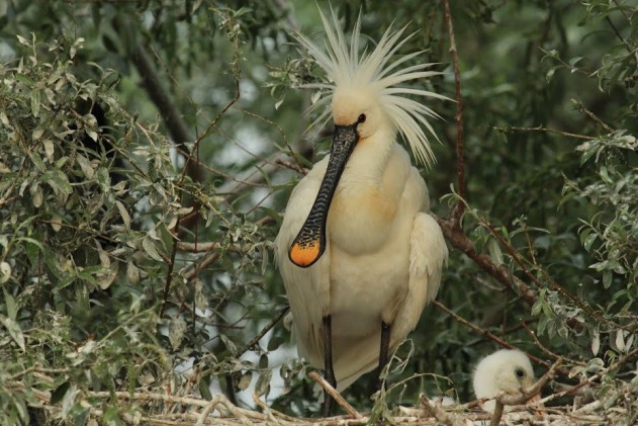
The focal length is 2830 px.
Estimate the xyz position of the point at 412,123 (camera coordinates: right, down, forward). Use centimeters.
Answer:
(48, -46, 1469)

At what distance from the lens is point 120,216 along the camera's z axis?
12.6 meters

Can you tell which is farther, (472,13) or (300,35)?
(472,13)

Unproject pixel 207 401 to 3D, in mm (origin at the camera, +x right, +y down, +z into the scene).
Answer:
(-460, 778, 11702)

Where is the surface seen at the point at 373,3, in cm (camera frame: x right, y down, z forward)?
(32, -124, 1679)

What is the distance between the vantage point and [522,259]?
12.3 meters

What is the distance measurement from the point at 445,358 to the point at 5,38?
2994mm

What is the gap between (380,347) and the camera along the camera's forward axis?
15.0 meters

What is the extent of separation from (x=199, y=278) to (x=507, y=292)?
1784 millimetres

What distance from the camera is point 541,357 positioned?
49.9 ft

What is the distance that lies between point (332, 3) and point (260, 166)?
1.97m

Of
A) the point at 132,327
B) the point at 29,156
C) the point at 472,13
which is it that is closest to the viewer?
the point at 132,327

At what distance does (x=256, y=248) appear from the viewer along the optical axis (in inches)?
549

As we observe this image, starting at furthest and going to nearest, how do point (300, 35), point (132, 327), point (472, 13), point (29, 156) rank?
point (472, 13) > point (300, 35) > point (29, 156) > point (132, 327)

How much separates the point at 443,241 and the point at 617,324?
2541 mm

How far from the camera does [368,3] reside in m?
17.0

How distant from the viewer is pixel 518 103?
713 inches

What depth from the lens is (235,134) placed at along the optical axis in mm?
21860

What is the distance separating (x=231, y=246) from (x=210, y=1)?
2.09 m

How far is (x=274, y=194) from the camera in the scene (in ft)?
56.4

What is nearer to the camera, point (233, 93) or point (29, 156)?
point (29, 156)

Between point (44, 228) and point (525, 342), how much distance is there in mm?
3048

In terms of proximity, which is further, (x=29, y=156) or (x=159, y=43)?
(x=159, y=43)
